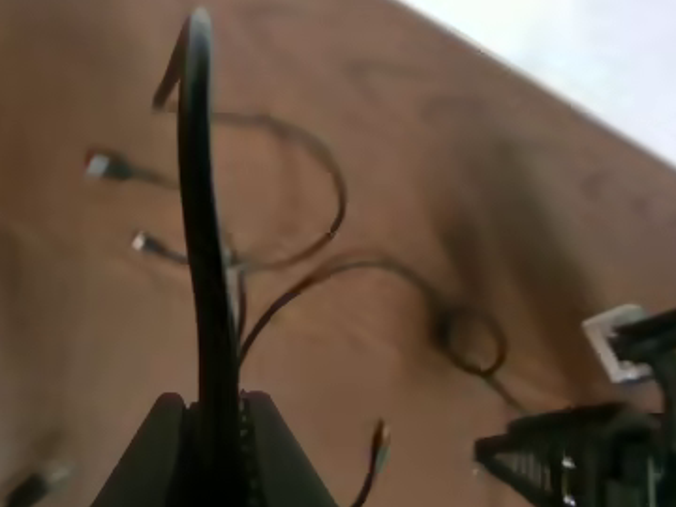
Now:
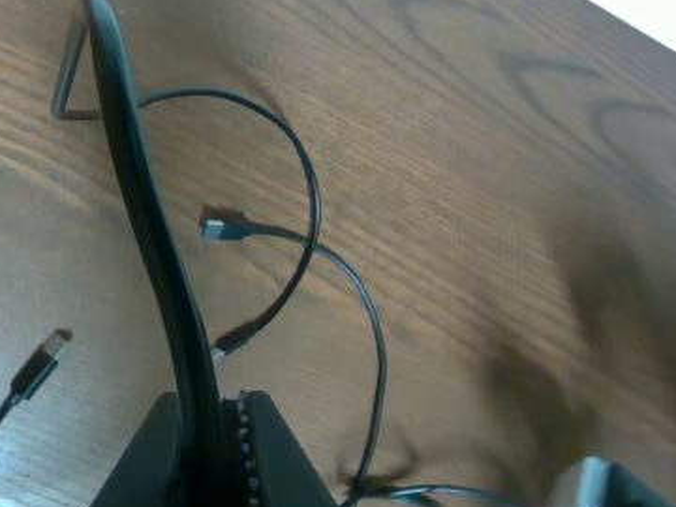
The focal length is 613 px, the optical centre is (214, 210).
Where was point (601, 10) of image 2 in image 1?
[426, 21]
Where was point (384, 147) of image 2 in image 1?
[243, 146]
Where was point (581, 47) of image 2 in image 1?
[411, 54]
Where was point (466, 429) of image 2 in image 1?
[334, 399]
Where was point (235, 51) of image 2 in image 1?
[98, 61]
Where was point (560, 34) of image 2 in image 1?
[393, 43]
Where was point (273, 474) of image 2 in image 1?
on the gripper
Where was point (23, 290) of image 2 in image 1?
out of view
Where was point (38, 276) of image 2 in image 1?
out of view
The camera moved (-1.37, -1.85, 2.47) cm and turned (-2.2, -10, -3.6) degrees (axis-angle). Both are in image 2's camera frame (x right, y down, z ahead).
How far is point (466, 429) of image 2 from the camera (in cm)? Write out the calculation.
Match in image 1: (334, 399)
Lens distortion: small
Corrected for the turn = (334, 399) rotated by (2.2, 10, 3.6) degrees = (436, 393)
Disparity in y = 393 - 429 = -36 px
Pixels from centre = 393 - 210 = 183 px
Depth = (focal length · move down - pixels from centre · move ahead) / disparity = (613 · (-1.85) - 183 · 2.47) / (-36) = (-1134.05 - 452.01) / (-36) = -1586.06 / (-36) = 44.1 cm
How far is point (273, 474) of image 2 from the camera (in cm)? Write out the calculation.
Match in image 1: it moves with the camera, so can't triangulate
Depth ≈ 6.7 cm
